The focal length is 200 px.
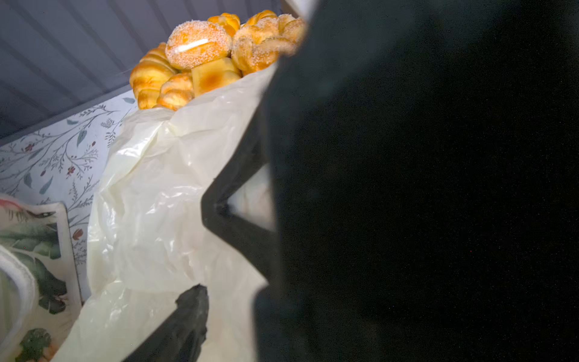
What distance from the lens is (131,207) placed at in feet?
0.497

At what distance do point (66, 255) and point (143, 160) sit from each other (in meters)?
0.252

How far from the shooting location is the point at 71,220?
0.305 metres

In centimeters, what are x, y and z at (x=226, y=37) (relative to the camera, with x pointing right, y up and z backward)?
(-10.4, 21.9, -33.1)

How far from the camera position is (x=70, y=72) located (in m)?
0.376

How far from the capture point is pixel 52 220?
29.8 centimetres

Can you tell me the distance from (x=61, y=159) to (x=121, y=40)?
226 mm

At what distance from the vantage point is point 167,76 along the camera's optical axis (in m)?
0.346

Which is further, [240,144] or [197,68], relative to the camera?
[197,68]

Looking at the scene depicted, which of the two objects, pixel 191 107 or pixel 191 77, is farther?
pixel 191 77

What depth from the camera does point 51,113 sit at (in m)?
0.409

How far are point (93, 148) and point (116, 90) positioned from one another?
0.132 m

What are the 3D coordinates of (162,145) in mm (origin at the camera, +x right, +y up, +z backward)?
(-104, 27, -166)

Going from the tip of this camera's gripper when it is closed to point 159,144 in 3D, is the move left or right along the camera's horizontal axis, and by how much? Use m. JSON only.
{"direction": "left", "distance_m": 0.107}

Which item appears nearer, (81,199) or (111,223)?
(111,223)

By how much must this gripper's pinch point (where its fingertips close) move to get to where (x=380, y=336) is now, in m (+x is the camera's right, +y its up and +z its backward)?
(0.017, 0.024, 0.057)

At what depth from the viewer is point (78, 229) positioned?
29.8 centimetres

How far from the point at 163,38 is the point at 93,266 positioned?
0.420 metres

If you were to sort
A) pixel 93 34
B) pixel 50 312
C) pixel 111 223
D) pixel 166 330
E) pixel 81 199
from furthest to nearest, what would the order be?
pixel 93 34 > pixel 81 199 > pixel 50 312 > pixel 111 223 > pixel 166 330

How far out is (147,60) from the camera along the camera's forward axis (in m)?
0.345

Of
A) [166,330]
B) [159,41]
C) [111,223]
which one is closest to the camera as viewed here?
[166,330]

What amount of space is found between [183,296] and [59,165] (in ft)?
1.422

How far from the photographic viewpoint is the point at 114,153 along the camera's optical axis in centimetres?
16.5

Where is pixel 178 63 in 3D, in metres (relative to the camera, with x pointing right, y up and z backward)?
(-0.180, 0.179, -0.328)

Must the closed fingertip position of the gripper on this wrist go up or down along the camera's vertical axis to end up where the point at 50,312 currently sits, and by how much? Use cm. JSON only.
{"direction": "down", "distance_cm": 9.1}

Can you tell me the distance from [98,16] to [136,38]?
5.4cm

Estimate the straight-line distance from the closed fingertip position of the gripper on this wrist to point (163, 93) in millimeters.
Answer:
351
